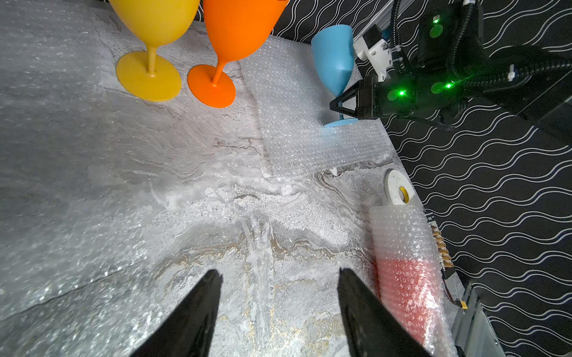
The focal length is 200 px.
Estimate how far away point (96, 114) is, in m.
0.224
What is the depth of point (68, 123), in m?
0.209
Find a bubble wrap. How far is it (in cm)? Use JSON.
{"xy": [307, 148], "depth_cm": 38.8}
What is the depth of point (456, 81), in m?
0.266
